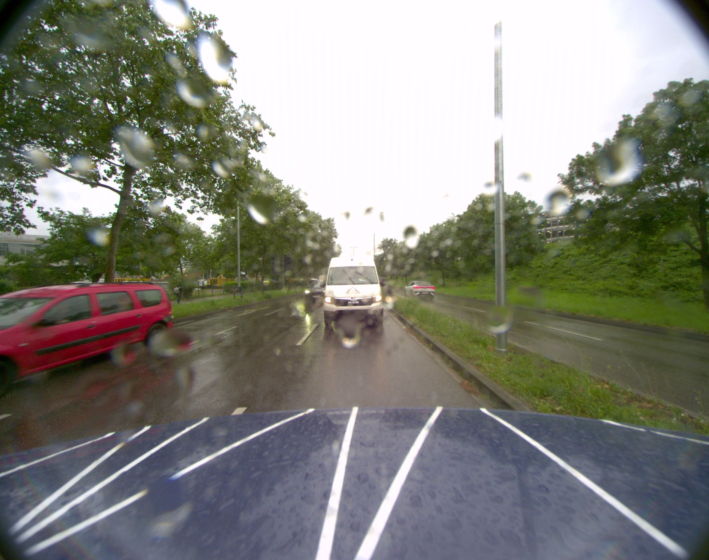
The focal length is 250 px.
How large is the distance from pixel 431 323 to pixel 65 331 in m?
7.92

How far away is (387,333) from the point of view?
7.71 m

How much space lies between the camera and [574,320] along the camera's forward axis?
35.9ft

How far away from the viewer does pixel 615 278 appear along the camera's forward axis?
723 inches

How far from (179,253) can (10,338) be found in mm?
12120

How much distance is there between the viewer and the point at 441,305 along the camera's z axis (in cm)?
1654

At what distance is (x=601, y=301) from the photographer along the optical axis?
14.8 meters

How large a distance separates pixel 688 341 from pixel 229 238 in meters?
26.3

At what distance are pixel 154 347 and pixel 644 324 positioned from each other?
50.3 ft

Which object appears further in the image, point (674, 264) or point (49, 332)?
point (674, 264)

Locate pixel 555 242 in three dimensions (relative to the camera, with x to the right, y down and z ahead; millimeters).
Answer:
(26458, -5340, 33055)

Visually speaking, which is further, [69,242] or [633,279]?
[69,242]

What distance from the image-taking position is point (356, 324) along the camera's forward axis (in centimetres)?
764

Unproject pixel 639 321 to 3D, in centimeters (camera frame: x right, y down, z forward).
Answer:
(1039, 141, 911)

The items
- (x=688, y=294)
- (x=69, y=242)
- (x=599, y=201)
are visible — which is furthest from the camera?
(x=69, y=242)

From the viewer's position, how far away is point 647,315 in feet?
31.5

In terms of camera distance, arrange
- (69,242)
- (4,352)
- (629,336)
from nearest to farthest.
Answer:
(4,352) < (629,336) < (69,242)

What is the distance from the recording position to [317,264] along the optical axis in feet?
182

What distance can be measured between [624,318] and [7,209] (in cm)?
2230

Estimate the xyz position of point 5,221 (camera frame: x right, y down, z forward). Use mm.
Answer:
(-11959, -2091, 8487)

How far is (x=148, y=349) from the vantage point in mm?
5995

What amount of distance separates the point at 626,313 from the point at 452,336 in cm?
955

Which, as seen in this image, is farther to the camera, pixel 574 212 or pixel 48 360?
pixel 574 212
